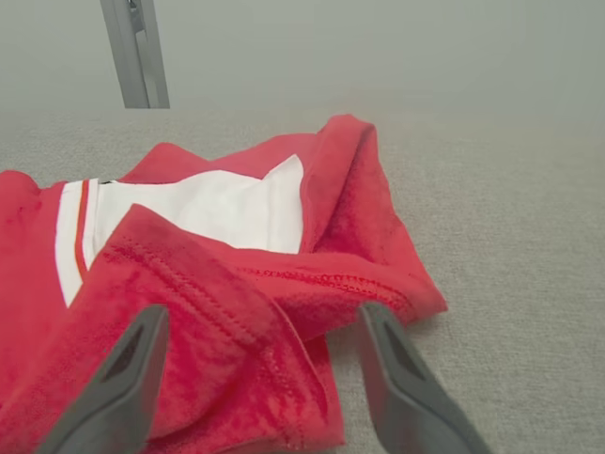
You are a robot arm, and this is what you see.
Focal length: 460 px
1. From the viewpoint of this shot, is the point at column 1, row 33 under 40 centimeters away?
no
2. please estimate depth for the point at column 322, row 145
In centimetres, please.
21.3 centimeters
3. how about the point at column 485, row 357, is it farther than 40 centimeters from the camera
no
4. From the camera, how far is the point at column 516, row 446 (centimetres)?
15.3 centimeters
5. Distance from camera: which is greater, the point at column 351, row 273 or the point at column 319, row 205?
the point at column 319, row 205
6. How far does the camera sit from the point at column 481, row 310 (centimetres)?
20.2 centimeters
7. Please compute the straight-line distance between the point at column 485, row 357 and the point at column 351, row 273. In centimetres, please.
6.9 centimeters
